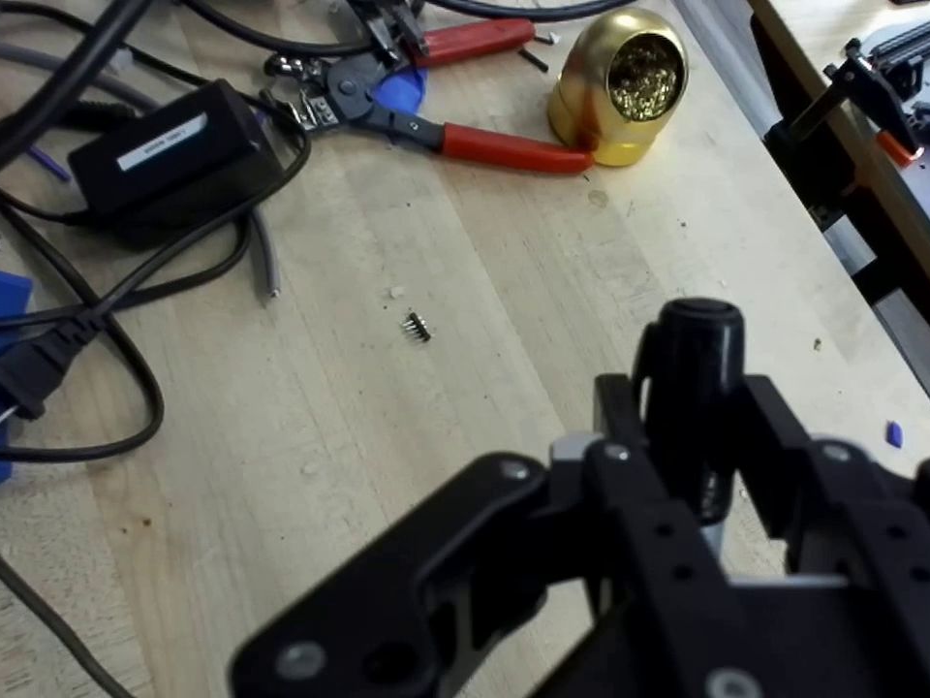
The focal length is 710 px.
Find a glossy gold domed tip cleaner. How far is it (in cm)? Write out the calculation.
Position in the image: (619, 88)
Edges: (569, 55), (670, 113)
Size in pixels = √((670 − 569)² + (113 − 55)²) = 116 px
Physical size ≈ 6.3 cm
Depth = focal length × physical size / size in pixels = 710 × 6.3 / 116 = 38.6 cm
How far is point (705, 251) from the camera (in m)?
0.415
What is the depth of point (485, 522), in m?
0.107
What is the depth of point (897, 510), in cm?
10.3
